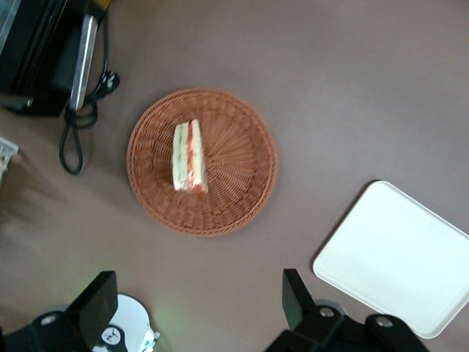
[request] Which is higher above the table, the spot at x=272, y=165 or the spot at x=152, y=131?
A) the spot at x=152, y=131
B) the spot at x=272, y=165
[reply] B
